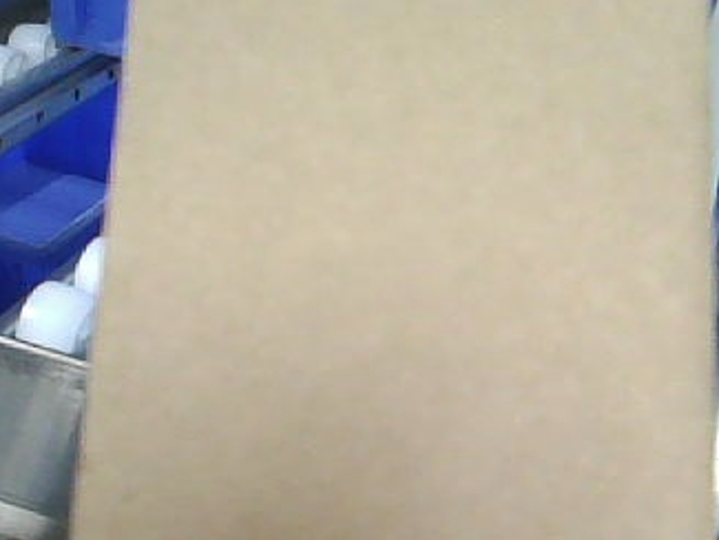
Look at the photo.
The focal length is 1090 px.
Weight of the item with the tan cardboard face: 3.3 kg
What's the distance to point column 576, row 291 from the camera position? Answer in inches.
3.4 inches
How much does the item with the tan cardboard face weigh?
3.3 kg
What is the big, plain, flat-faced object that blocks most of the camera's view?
A piece of cardboard, likely a box
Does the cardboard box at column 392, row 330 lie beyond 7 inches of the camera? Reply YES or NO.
NO
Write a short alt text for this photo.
A plain tan cardboard surface fills most of the view, with blue bins and white rounded objects behind it on the left.
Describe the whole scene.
A plain brown cardboard surface takes up most of the picture and hides what is behind it. Along the left edge, blue plastic bins, a metal rail and some white rounded objects can be seen. The image is somewhat blurry.
